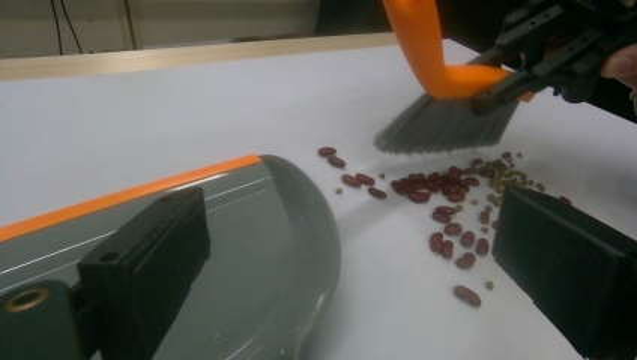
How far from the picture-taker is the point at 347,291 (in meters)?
0.188

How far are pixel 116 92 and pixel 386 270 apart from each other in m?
0.279

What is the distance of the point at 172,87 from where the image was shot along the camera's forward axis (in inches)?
12.46

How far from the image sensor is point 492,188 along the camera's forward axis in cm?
28.8

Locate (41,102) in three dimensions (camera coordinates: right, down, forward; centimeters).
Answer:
(-22.6, -6.3, 26.3)

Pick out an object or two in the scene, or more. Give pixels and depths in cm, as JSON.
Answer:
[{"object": "beans", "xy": [457, 195], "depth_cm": 26.8}]

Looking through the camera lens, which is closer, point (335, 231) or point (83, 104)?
point (335, 231)

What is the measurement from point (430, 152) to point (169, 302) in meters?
0.259

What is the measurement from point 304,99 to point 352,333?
0.802ft

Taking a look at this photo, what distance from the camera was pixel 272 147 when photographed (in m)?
0.275

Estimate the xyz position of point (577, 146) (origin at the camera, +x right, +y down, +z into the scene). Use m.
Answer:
(0.309, -0.041, 0.386)

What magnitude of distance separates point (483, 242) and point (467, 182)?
2.71 inches

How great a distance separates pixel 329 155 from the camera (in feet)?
0.917

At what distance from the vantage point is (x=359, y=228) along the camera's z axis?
0.225 m

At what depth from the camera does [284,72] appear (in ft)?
1.270

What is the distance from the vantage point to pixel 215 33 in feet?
4.748

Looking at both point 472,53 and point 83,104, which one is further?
point 472,53

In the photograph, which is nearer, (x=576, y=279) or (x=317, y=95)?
(x=576, y=279)
